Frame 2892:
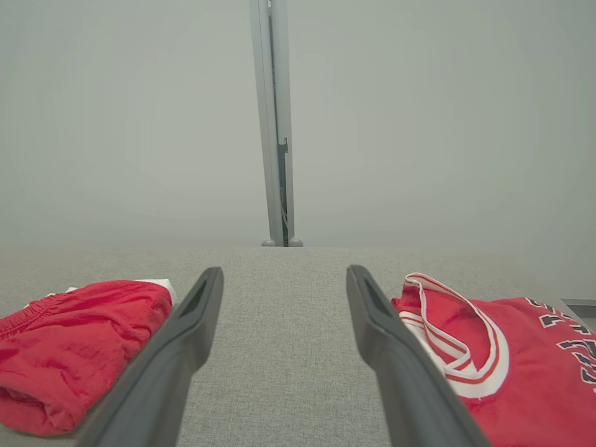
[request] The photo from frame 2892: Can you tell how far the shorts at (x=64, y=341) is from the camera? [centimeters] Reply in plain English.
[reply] The estimated depth of the shorts at (x=64, y=341) from the camera is 25.0 cm.
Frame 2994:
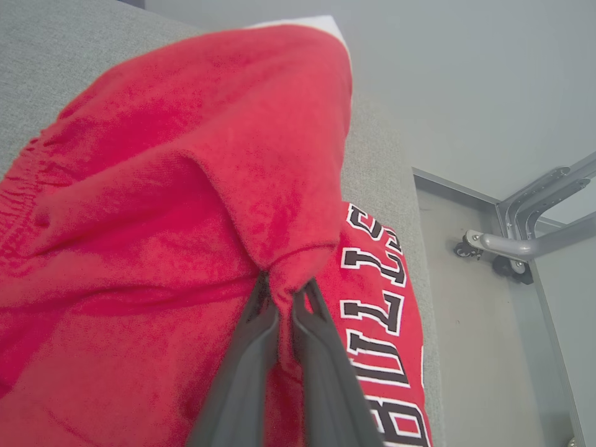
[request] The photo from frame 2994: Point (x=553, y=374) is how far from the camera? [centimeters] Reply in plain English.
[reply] The z-distance from the camera to point (x=553, y=374) is 69.4 cm.
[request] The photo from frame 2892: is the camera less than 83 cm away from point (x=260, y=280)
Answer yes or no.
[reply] yes
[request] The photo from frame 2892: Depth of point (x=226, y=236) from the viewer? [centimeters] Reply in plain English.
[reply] The image puts point (x=226, y=236) at a depth of 84.4 cm.
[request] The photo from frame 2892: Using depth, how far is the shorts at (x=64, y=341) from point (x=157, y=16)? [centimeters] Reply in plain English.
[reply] The 3D distance between the shorts at (x=64, y=341) and point (x=157, y=16) comes to 68.7 cm.
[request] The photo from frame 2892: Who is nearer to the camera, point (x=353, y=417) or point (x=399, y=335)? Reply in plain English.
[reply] Between point (x=353, y=417) and point (x=399, y=335), the one closer to the camera is point (x=399, y=335).
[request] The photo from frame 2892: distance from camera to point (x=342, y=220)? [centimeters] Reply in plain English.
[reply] Point (x=342, y=220) sits 81.1 cm from the camera.
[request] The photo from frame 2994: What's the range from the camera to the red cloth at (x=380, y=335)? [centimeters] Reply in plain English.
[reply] Along the camera's viewing axis, the red cloth at (x=380, y=335) is 17.7 cm out.
